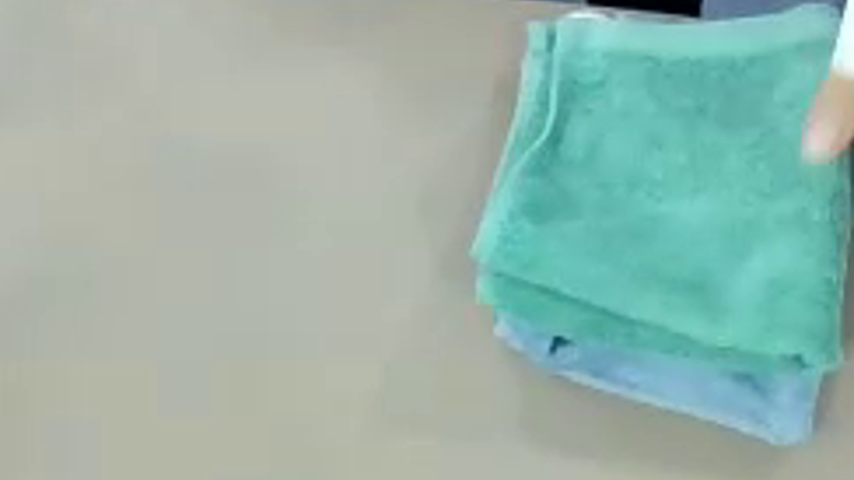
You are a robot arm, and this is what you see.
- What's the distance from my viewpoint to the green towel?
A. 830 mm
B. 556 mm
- B
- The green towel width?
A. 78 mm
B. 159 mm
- B
